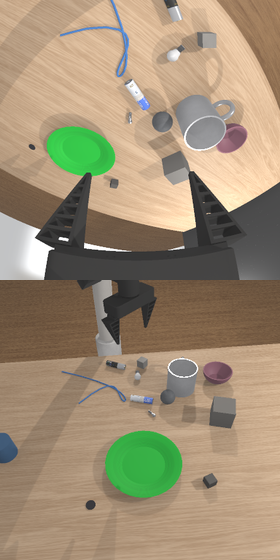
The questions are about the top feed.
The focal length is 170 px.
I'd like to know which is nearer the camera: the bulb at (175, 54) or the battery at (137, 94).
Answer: the bulb
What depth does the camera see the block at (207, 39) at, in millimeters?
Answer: roughly 221 millimetres
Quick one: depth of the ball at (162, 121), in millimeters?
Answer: roughly 316 millimetres
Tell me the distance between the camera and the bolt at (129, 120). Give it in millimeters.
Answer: roughly 349 millimetres
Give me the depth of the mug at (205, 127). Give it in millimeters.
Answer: roughly 351 millimetres
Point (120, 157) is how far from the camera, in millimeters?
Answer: roughly 437 millimetres
